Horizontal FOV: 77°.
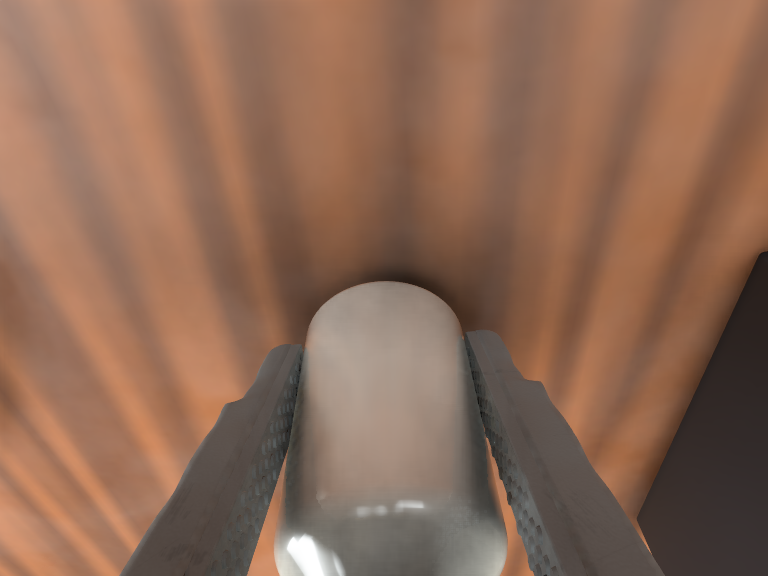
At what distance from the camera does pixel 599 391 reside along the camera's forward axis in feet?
0.683

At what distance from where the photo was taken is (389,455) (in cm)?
10.5

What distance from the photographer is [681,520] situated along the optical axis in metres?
0.225

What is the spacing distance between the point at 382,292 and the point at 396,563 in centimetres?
7.8

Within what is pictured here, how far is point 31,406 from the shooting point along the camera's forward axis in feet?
0.679

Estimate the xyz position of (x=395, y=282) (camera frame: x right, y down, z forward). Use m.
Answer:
(0.004, -0.002, 0.157)

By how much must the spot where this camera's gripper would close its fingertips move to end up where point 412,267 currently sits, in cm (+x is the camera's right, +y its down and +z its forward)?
(1.0, -3.2, 0.1)

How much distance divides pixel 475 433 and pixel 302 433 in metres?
0.044

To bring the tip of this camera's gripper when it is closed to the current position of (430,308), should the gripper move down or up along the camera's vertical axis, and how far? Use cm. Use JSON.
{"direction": "up", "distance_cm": 1.8}

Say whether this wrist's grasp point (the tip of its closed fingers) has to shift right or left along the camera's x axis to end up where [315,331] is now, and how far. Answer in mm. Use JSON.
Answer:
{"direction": "left", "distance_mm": 22}

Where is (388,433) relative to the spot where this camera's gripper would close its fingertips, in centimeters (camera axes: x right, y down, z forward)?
(0.1, 0.8, -5.6)

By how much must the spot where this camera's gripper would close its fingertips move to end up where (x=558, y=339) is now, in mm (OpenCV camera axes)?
(68, -5, 23)

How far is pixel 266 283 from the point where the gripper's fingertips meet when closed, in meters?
0.049

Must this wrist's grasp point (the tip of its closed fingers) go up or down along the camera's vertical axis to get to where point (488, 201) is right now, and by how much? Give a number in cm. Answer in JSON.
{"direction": "up", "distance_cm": 5.2}

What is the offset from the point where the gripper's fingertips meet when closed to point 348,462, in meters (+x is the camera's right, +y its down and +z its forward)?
(-0.008, 0.014, -0.061)

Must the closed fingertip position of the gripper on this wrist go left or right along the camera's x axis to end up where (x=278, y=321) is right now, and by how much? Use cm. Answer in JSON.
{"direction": "left", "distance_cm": 4.0}

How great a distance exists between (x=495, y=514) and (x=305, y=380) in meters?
0.062

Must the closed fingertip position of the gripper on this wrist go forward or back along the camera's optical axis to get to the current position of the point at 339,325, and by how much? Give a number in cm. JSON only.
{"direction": "back", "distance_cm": 2.1}

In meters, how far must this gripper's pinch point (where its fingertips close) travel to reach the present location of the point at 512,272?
0.054

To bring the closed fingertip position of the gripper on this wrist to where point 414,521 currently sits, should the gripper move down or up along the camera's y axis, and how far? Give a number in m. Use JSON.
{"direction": "down", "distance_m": 0.022}
